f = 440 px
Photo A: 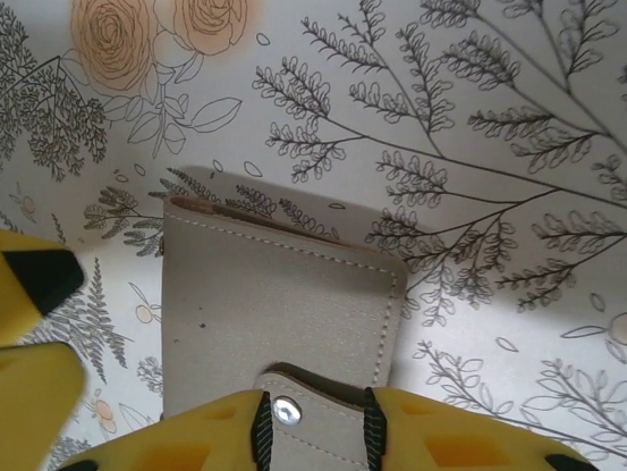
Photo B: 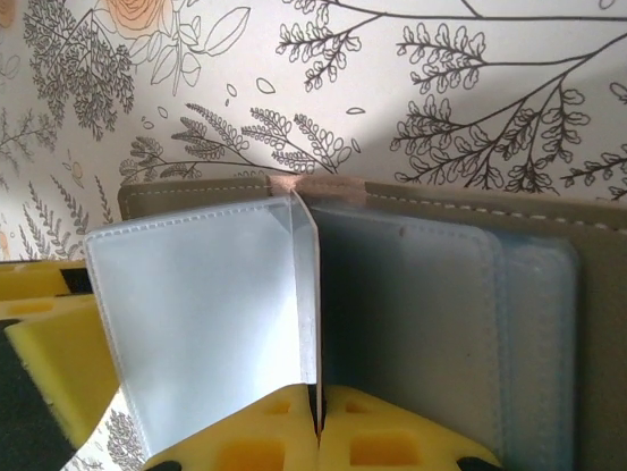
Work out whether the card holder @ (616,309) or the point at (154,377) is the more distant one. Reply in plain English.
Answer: Looks like the point at (154,377).
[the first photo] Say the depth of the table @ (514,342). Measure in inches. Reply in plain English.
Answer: About 4.5in.
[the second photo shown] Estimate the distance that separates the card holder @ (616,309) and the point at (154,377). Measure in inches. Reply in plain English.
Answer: Straight line: 4.0in.
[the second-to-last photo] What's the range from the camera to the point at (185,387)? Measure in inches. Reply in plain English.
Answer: Roughly 6.0in.
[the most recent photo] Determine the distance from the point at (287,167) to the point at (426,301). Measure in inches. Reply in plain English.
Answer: Around 2.3in, point to point.
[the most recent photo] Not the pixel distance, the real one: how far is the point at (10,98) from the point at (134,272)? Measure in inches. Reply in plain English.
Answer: About 7.1in, straight-line.
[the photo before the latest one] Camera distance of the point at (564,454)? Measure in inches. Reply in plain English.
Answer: Looks like 2.4in.
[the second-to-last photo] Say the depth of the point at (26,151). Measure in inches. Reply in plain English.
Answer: Approximately 7.2in.
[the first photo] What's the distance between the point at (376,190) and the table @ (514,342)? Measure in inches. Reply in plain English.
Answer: Approximately 2.1in.
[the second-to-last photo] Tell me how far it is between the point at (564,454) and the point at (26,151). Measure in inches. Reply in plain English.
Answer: roughly 8.2in
